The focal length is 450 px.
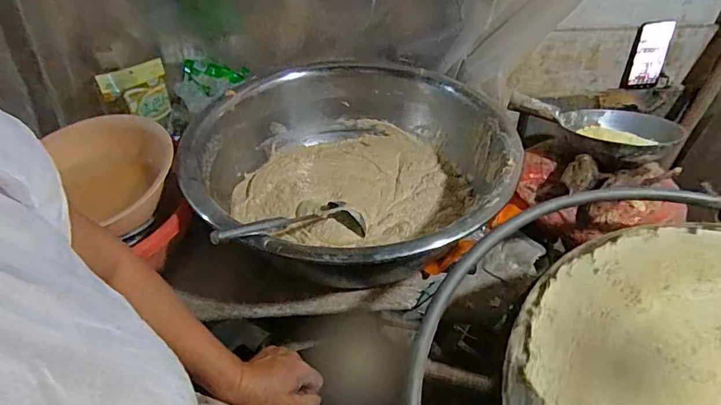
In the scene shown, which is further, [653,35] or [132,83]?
[653,35]

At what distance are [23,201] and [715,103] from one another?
1366 millimetres

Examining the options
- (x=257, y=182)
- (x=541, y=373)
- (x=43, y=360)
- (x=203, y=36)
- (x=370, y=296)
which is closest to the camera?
(x=43, y=360)

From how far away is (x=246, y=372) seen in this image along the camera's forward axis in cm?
52.3

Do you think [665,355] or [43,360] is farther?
[665,355]

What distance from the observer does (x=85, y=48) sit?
98.3 centimetres

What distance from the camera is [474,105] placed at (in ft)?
3.047

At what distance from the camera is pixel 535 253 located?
2.707 ft

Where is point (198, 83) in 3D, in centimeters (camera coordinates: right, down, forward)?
(-37.7, -27.7, 104.7)

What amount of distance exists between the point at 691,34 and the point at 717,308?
830 millimetres

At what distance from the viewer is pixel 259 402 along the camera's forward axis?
513 mm

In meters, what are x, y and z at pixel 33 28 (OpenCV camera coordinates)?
(-0.673, -0.359, 0.929)

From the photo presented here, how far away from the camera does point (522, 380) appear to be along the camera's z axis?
1.457 feet

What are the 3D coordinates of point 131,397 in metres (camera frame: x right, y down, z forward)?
(-0.116, 0.099, 0.229)

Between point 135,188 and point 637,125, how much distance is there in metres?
1.024

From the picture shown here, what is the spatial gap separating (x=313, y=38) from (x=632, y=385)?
89.0 cm

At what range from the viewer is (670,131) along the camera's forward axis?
925mm

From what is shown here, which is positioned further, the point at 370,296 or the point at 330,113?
the point at 330,113

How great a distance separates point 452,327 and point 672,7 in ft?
2.919

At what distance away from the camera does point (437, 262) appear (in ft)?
2.619

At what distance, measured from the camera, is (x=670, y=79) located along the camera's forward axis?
111.0 centimetres

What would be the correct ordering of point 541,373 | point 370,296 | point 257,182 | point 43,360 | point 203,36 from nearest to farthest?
point 43,360 → point 541,373 → point 370,296 → point 257,182 → point 203,36

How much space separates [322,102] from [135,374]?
0.890m
